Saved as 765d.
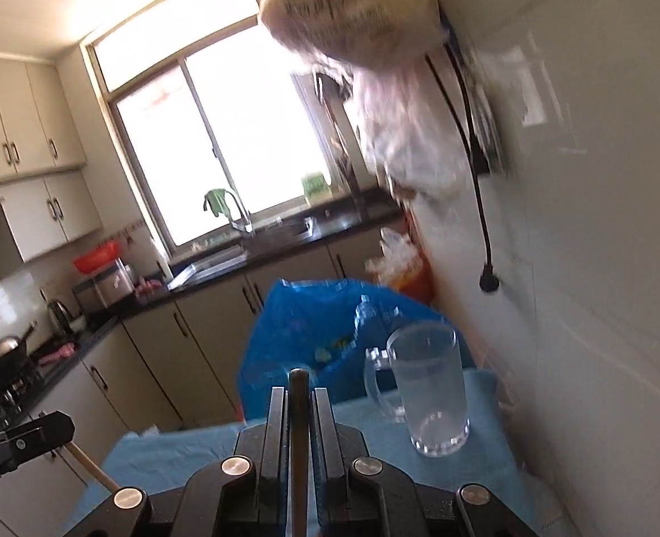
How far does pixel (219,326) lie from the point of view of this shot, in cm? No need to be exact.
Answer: 151 cm
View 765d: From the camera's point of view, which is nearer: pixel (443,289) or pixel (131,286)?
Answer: pixel (443,289)
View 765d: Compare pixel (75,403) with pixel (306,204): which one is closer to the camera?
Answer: pixel (75,403)
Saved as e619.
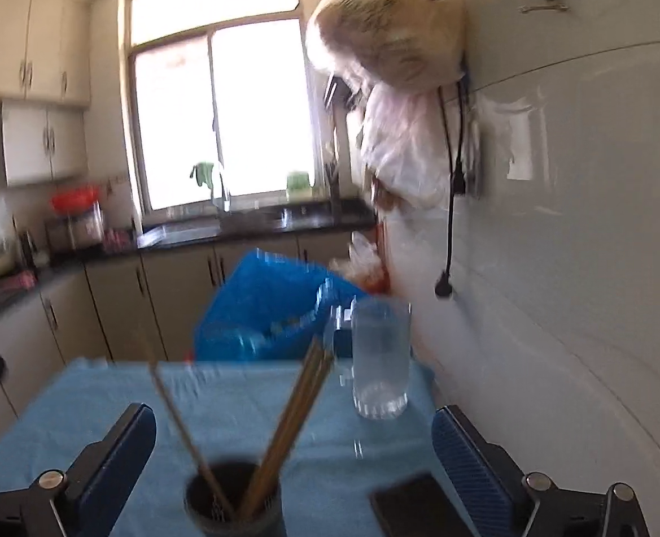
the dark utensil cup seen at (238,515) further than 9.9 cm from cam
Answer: yes
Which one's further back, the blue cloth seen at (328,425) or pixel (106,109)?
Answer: pixel (106,109)
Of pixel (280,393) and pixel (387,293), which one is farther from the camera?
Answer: pixel (387,293)
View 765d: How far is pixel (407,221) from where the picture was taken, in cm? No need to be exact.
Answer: 130 cm
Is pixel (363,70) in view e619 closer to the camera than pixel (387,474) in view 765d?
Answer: no
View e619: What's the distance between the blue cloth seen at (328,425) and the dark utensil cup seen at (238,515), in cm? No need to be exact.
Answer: 21 cm
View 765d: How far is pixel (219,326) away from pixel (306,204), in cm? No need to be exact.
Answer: 85 cm
